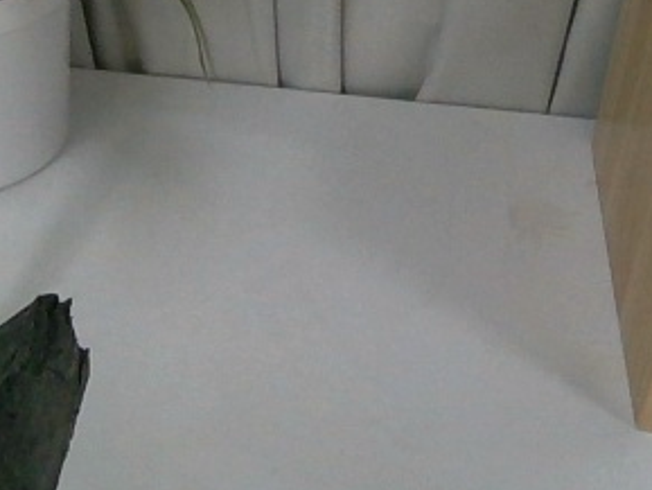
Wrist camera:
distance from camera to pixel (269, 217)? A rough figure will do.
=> The depth is 56 cm.
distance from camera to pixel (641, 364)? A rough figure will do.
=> The depth is 44 cm.
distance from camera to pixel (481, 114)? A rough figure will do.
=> The depth is 67 cm.
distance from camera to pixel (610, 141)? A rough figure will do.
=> The depth is 57 cm.
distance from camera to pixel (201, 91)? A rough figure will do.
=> The depth is 68 cm.
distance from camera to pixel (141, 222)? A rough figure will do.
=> The depth is 55 cm.
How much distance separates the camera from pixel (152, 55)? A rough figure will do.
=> Estimated at 69 cm.
